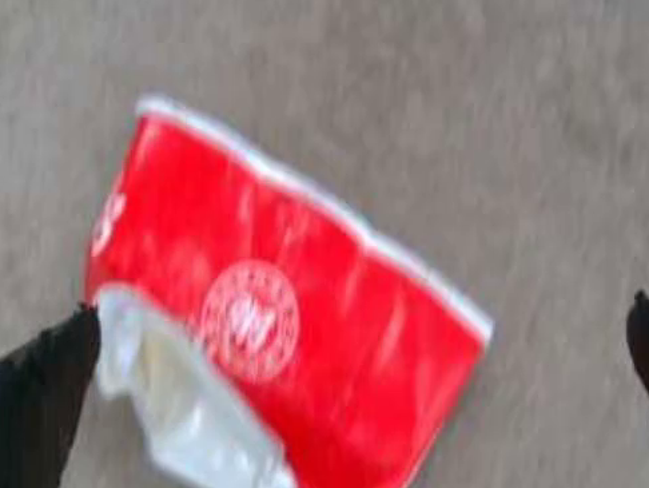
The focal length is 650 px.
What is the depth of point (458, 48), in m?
0.28
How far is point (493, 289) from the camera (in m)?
0.27
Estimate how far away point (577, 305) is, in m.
0.26
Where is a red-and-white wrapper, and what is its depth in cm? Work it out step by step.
Location: (294, 356)
Endpoints: (95, 226), (425, 454)
Size in pixels = sqrt((425 - 95)^2 + (454 - 226)^2) = 401 px
Real size: about 14.6 cm
Distance = focal length * real size / size in pixels = 650 * 14.6 / 401 = 23.7 cm
